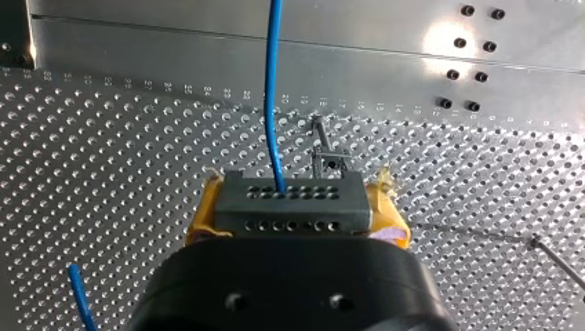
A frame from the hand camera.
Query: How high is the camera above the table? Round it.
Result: roughly 17 inches
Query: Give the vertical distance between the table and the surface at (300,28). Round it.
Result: roughly 0 inches
